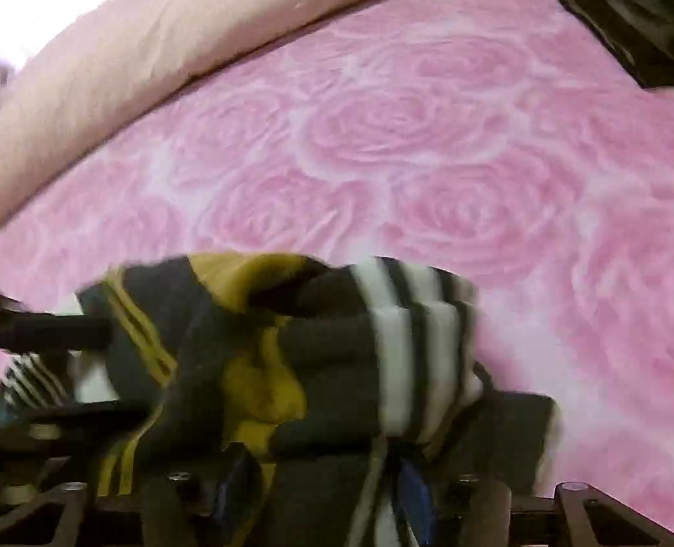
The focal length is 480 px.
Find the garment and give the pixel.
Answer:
(328, 358)

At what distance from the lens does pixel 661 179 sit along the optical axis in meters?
0.235

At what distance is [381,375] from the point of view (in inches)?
5.46

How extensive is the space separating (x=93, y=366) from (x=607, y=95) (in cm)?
35.8

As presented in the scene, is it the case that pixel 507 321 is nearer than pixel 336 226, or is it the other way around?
pixel 507 321

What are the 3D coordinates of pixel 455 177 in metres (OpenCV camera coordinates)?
(0.070, -0.058, 0.283)

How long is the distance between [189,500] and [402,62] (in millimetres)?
387

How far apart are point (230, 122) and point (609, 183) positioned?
309 mm

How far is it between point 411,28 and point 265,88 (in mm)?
151

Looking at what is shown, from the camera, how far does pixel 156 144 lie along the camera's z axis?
45.4 cm

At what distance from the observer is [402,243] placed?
26.1 centimetres

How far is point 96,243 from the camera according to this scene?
38.3 centimetres

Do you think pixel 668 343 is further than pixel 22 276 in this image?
No

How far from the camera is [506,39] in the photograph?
0.373 meters

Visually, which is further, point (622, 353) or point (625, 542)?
point (622, 353)

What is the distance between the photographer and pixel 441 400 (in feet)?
0.458

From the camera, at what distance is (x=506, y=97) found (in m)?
0.320

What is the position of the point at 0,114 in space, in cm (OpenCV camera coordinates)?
(-42.8, -22.6, 50.3)
